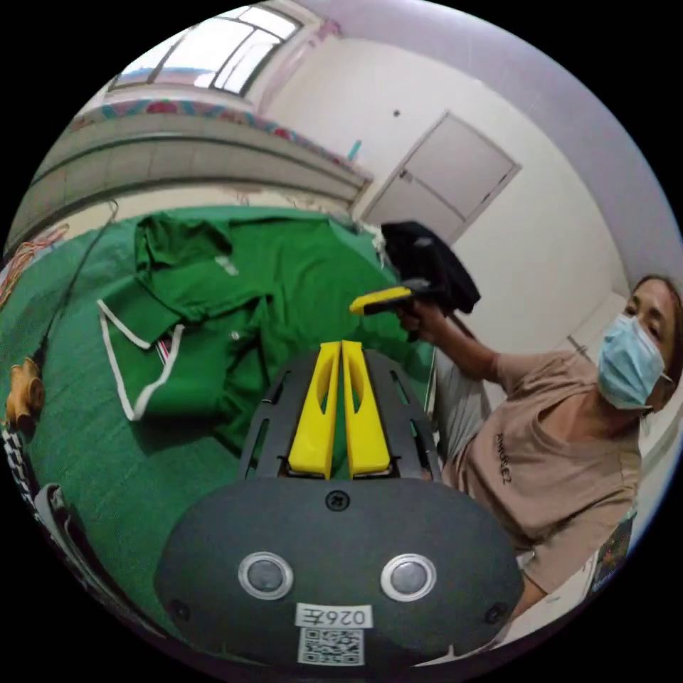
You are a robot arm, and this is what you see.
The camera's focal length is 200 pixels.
In the comparison between the spot at pixel (243, 338) and the spot at pixel (390, 267), the closer to the camera is the spot at pixel (243, 338).
From the lens, the spot at pixel (498, 280) is about 2127 mm away.
In camera coordinates, the spot at pixel (369, 181) has a depth of 2394 mm.
